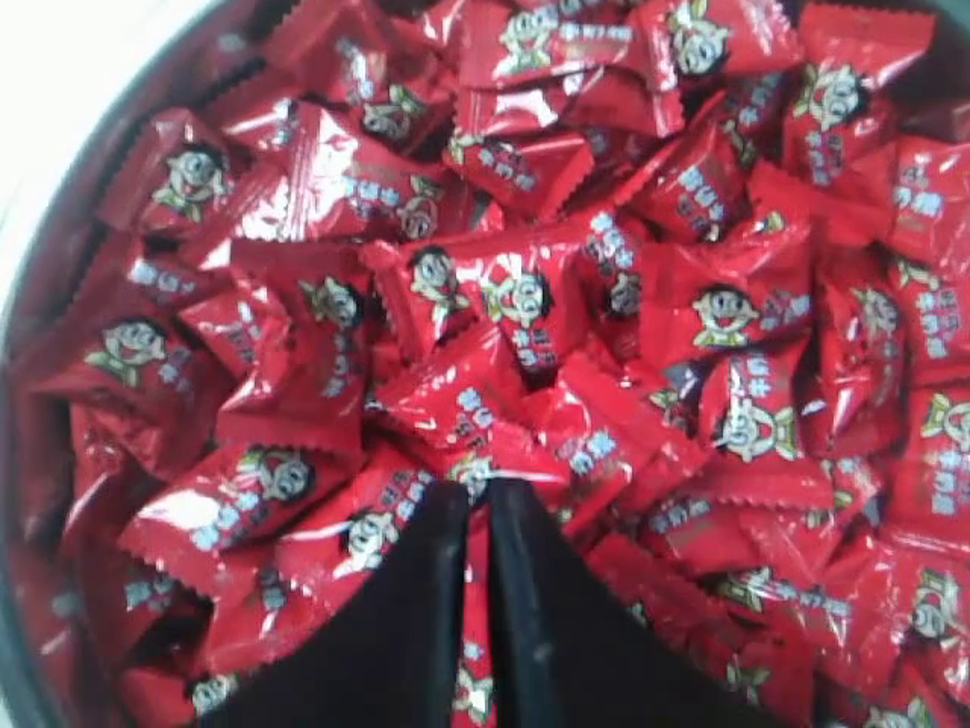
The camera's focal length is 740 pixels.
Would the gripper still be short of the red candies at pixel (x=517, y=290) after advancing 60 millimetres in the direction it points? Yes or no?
No
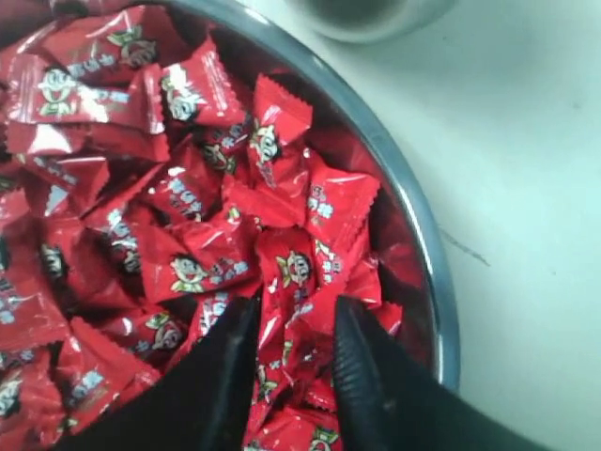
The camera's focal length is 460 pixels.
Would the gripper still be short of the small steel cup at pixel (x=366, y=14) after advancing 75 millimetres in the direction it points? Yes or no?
No
